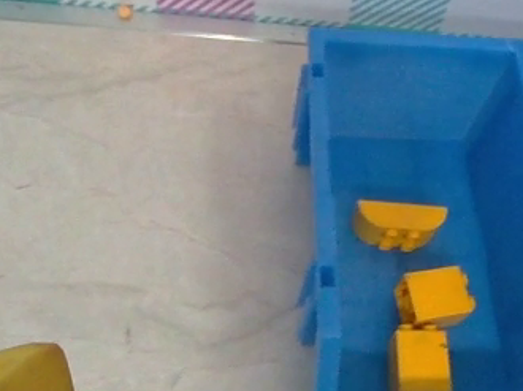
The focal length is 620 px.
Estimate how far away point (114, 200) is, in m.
0.446
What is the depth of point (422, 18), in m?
0.580
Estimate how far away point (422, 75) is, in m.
0.443
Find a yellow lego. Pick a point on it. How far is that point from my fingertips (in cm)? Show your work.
Where the fingertips would meet: at (332, 376), depth ~ 9.3 cm
Yellow lego: at (384, 225), depth ~ 42.5 cm
Forward = object depth - fingertip depth = 42.5 - 9.3 = 33.2 cm
Right of the fingertips ~ 3.8 cm
Down from the fingertips ~ 2.2 cm
Total distance = sqrt(forward**2 + right**2 + down**2) = sqrt(33.2**2 + 3.8**2 + 2.2**2) = 33.5 cm
